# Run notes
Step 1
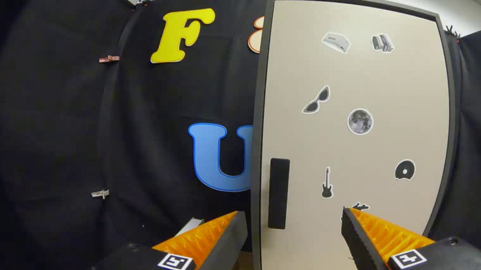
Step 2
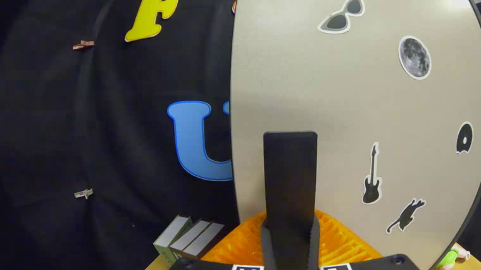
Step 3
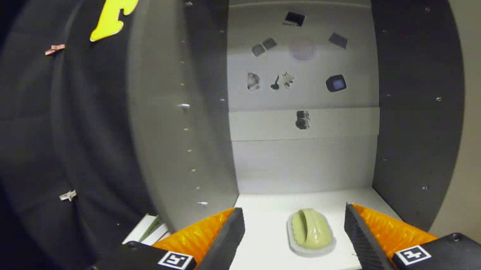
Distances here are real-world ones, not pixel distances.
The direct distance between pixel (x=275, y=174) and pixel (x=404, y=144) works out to 296 millimetres.
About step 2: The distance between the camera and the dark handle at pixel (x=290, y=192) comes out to 119 millimetres.
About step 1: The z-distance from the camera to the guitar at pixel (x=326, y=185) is 299 millimetres.
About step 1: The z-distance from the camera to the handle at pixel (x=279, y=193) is 320 millimetres.
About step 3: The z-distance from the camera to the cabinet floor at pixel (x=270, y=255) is 285 millimetres.
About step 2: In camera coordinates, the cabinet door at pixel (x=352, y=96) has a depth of 140 millimetres.
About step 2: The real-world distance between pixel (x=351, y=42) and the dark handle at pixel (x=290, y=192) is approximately 139 millimetres.
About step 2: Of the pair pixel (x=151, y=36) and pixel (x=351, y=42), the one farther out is pixel (x=151, y=36).
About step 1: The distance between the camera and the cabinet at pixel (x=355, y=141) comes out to 283 millimetres.
